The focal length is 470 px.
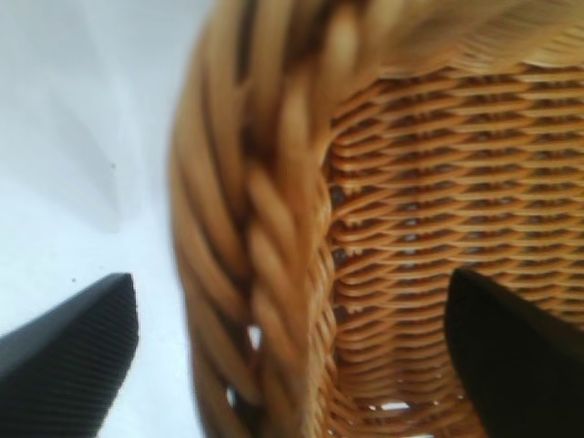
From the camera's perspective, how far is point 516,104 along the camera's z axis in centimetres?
14.7

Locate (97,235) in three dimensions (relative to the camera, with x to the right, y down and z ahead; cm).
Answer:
(-6.1, 0.9, 14.5)

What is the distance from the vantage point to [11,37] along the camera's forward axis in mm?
122

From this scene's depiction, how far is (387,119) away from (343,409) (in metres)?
0.11

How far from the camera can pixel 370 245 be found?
0.15 metres

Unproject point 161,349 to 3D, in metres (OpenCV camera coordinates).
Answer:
(-0.047, 0.050, 0.164)

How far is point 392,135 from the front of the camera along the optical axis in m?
0.14

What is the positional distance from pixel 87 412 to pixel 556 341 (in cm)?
8.9

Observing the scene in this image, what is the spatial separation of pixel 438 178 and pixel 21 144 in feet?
0.40

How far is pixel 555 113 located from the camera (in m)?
0.15

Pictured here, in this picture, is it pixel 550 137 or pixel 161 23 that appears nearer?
pixel 161 23

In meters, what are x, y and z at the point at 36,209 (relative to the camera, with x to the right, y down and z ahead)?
(-0.076, 0.001, 0.138)

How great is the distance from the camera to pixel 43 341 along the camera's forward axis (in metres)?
0.08

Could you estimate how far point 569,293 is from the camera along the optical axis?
17.5 cm

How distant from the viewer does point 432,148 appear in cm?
14.7

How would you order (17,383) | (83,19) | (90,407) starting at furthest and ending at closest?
(83,19) → (90,407) → (17,383)

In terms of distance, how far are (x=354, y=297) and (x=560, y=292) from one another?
0.258ft

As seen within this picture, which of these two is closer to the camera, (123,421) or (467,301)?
(467,301)

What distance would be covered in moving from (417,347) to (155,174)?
0.358ft

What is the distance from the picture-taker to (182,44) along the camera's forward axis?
131 millimetres

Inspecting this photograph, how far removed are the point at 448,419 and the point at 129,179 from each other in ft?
0.47

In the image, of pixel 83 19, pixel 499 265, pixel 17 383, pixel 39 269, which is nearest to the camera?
pixel 17 383
